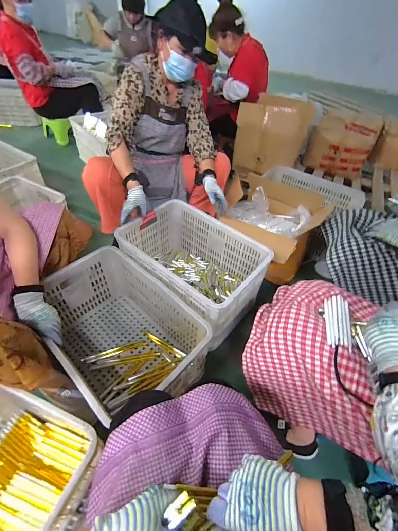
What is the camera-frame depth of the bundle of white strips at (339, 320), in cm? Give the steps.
Edges: (342, 297), (349, 351)
Real span across the view ≈ 14.1 cm
Apparent span = √((349 − 342)² + (351 − 297)²) = 54 px
Focal length ≈ 260 px
Depth = focal length × real span ÷ apparent span = 260 × 14.1 ÷ 54 = 67.9 cm
